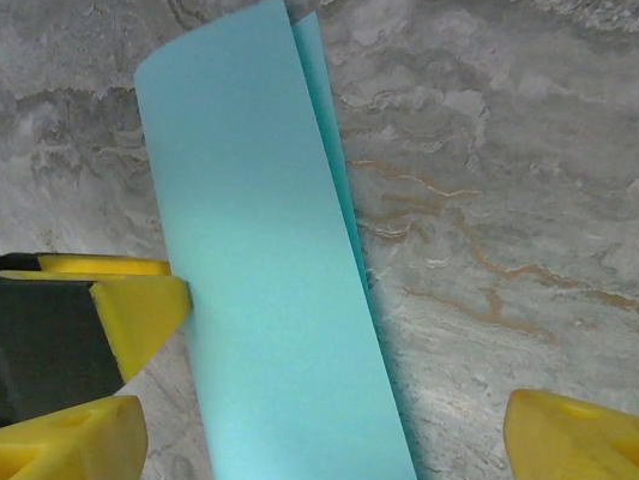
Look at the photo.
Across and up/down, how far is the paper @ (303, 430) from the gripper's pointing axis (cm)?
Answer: 0.7 left and 6.8 down
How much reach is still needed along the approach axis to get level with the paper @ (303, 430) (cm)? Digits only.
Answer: 5.8
